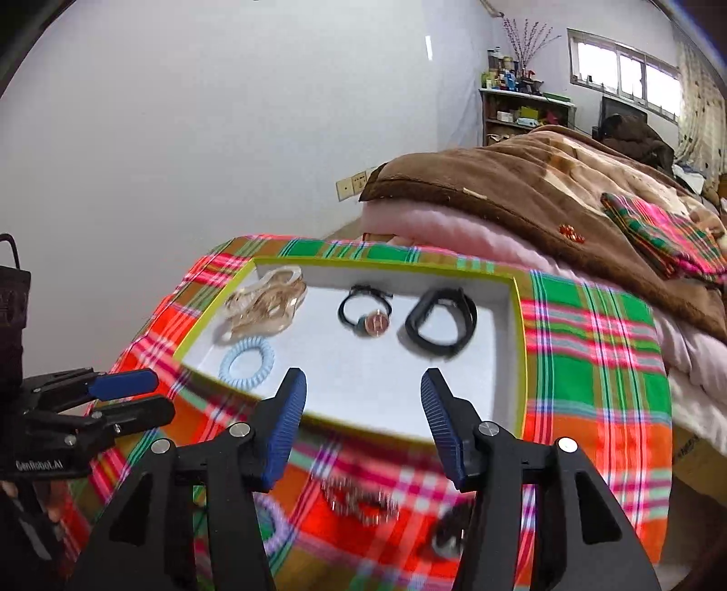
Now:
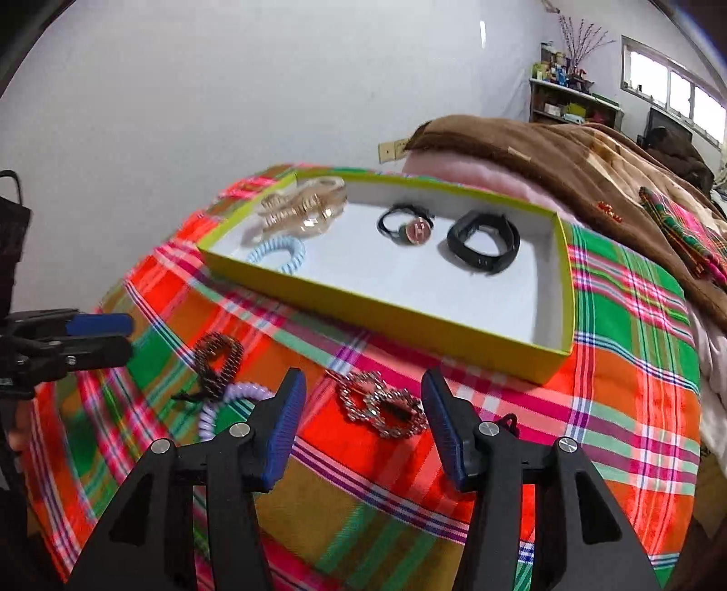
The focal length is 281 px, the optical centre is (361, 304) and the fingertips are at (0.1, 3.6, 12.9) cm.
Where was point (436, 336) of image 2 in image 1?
[400, 438]
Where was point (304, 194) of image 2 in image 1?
[264, 293]
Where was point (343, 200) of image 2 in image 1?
[302, 290]
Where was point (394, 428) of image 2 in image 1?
[373, 517]
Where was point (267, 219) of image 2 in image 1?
[234, 321]
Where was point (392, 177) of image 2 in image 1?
[348, 257]
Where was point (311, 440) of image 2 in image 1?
[307, 529]
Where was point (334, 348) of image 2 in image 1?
[314, 451]
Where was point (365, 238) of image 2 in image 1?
[327, 332]
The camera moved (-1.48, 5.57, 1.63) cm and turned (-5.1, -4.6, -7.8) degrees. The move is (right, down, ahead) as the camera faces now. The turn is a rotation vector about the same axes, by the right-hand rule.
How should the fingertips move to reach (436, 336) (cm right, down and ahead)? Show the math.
Same point in image 1: (400, 438)
Lens distortion: too large to triangulate
Estimated depth ≈ 14.2 cm
Right of the camera = (x - centre x) × depth / focal length = (436 - 361) × 14.2 / 281 = 3.8 cm
Down from the camera = (y - centre y) × depth / focal length = (336 - 304) × 14.2 / 281 = 1.6 cm
Offset = (right, down, depth) - fingertips = (3.8, 1.6, 14.2) - (0.1, 3.6, 12.9) = (3.7, -2.0, 1.3) cm
Between the fingers? no
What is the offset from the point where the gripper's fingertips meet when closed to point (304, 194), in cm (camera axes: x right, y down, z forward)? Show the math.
Same point in image 1: (264, 293)
Lens distortion: too large to triangulate
Estimated depth ≈ 23.4 cm
Right of the camera ≈ -5.2 cm
Down from the camera ≈ -9.9 cm
Offset = (right, down, depth) - fingertips = (-5.2, -9.9, 23.4) - (0.1, 3.6, 12.9) = (-5.3, -13.5, 10.5) cm
Between the fingers? no
